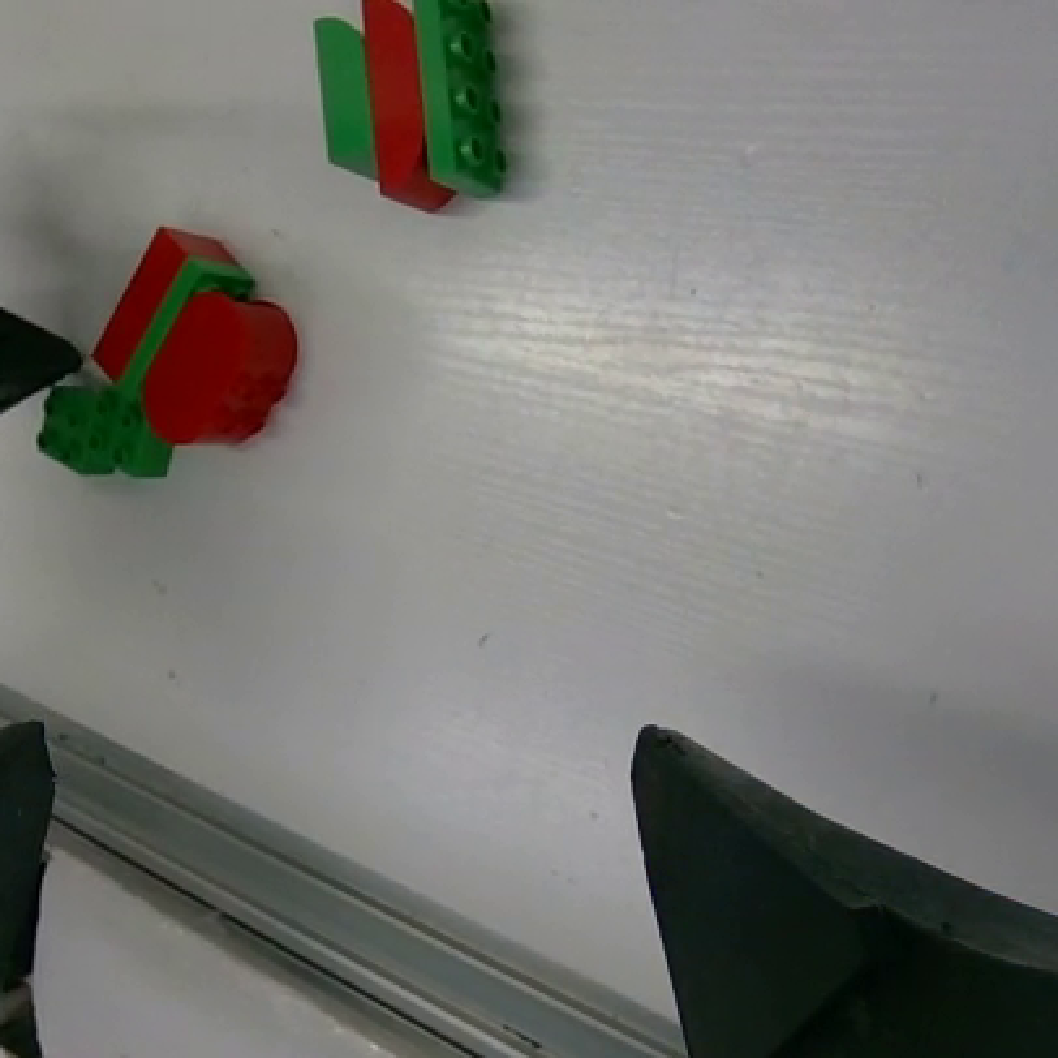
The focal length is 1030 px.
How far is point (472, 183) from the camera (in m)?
0.33
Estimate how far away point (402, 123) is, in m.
0.33
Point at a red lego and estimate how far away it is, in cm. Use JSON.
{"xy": [225, 366], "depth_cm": 38.4}
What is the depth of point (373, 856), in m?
0.42
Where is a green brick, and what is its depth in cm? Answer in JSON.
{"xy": [467, 110], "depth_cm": 32.2}
